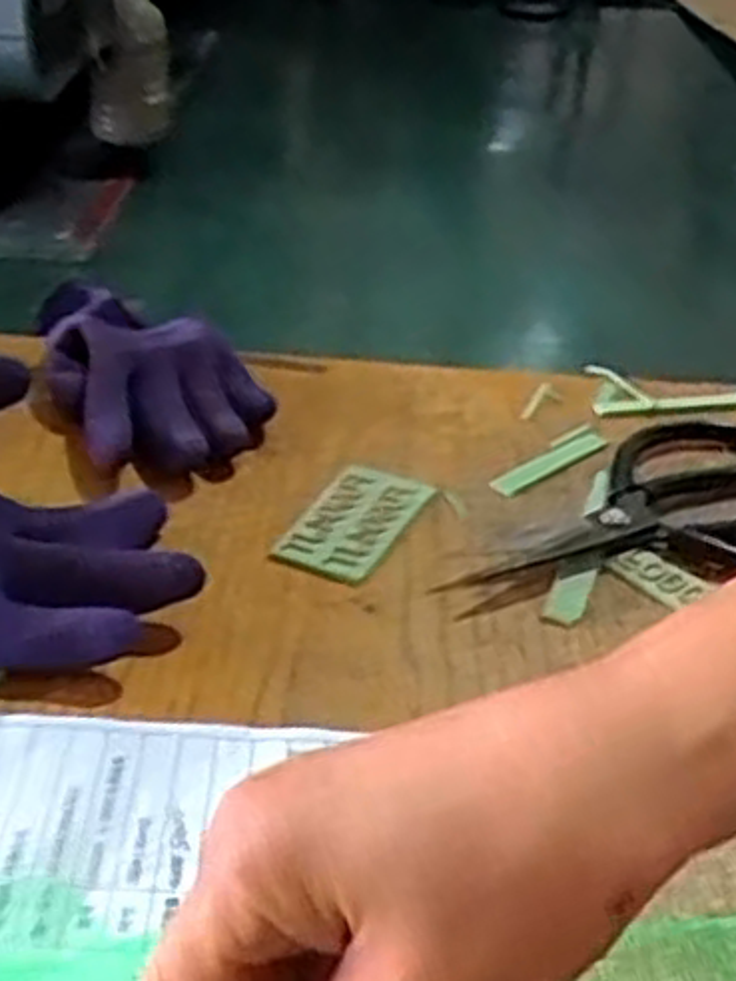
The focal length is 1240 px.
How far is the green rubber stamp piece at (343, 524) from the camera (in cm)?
51.2
